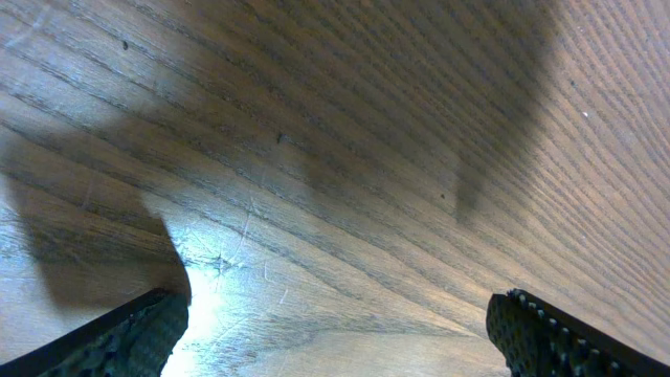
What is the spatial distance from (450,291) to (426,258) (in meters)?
0.023

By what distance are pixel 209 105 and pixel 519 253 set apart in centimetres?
13.1

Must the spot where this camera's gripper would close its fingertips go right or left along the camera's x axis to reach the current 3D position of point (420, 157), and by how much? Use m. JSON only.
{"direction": "right", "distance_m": 0.027}

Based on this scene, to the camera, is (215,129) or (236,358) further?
(236,358)

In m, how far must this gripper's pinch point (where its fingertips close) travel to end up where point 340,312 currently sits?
0.027

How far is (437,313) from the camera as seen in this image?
138 mm

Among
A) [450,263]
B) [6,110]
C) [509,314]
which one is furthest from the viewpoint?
[450,263]

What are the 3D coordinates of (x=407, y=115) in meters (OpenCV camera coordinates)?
(0.021, -0.022, 0.101)

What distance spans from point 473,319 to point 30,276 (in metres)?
0.153

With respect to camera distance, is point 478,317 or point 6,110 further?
point 478,317

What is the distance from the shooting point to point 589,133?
0.129 m

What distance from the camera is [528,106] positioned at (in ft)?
0.376

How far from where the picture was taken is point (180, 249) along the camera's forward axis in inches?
3.67

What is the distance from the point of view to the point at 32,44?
0.222 feet

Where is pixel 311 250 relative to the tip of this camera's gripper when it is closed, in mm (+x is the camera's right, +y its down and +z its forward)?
(-7, -14, 12)

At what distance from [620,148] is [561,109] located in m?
0.042

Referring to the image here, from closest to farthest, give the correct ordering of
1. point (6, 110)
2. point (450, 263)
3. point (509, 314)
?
1. point (6, 110)
2. point (509, 314)
3. point (450, 263)

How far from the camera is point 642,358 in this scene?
0.200 feet

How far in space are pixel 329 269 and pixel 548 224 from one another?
95mm

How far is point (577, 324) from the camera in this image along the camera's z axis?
7.3cm

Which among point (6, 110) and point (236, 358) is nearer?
point (6, 110)

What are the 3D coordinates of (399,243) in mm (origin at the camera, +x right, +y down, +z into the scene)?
(21, 19, 118)

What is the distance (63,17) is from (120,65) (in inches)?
0.48

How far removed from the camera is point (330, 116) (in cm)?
9.3

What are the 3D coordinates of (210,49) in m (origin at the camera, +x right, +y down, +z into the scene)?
(-0.029, -0.032, 0.078)

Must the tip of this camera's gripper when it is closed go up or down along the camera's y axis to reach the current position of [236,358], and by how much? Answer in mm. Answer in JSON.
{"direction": "down", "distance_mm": 23}

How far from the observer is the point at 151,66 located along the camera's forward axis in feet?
0.248
